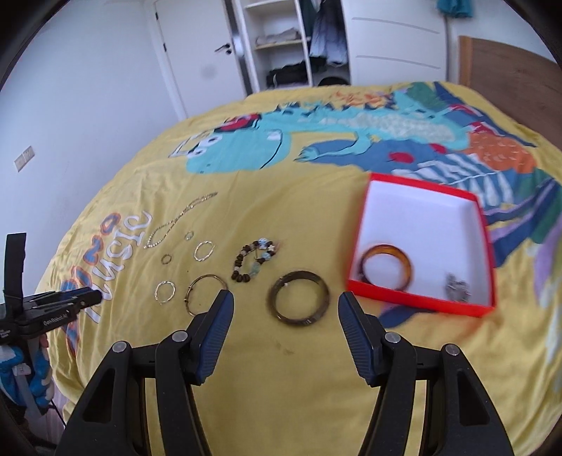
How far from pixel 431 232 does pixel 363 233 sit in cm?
11.5

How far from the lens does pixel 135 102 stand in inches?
53.76

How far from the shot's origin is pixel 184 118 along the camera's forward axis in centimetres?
202.0

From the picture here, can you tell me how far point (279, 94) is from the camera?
0.933 m

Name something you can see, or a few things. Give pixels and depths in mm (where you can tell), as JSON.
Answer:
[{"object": "wooden headboard", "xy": [509, 67]}, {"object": "red box", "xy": [422, 302], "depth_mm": 205}, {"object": "amber bangle", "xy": [386, 268]}, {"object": "white door", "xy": [197, 63], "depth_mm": 1453}, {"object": "open wardrobe", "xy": [281, 46]}, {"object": "dark bangle", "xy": [299, 298]}]

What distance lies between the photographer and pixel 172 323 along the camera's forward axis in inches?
10.30

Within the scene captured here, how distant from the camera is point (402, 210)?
320 mm

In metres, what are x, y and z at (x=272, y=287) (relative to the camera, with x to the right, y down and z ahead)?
(-0.018, 0.063, 0.279)

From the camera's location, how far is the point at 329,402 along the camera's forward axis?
0.172 metres

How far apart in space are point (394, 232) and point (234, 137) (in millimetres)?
574

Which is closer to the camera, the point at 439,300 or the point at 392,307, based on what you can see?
the point at 439,300

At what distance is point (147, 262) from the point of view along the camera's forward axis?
1.134ft

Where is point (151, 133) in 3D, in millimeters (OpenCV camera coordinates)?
(-1350, -1063, 1677)

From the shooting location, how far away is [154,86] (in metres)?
1.533

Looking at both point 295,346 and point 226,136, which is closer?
point 295,346

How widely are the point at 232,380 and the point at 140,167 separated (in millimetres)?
834

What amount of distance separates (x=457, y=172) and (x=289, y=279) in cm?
44.0

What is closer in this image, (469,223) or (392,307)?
(392,307)
